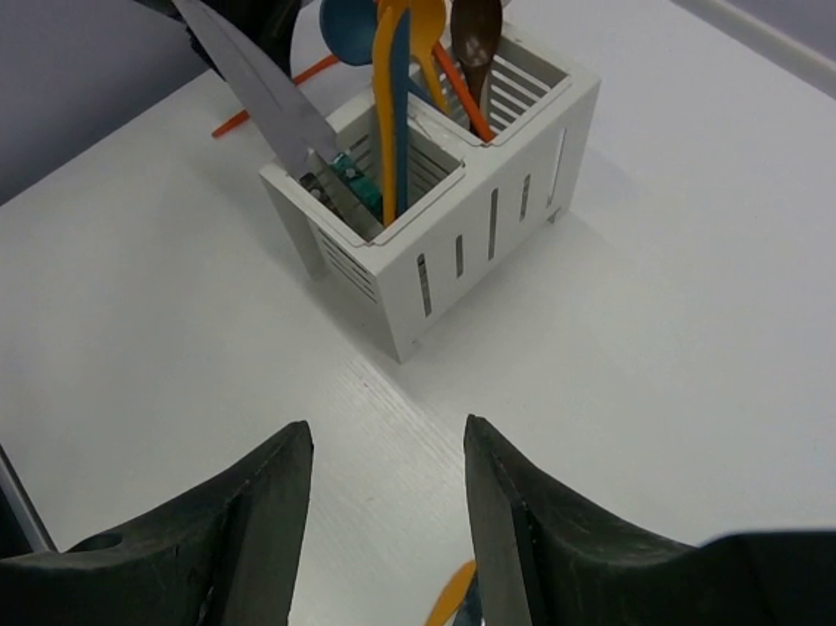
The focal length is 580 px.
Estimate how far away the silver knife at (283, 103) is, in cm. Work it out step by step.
Physical size ≈ 3.1 cm
Opposite edges: (257, 124), (300, 91)
Size in pixels = sqrt((300 - 257)^2 + (124 - 91)^2) = 54 px
Depth = focal length * physical size / size in pixels = 580 * 3.1 / 54 = 33.3 cm
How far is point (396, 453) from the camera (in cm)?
40.4
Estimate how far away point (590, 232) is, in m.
0.455
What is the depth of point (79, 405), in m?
0.441
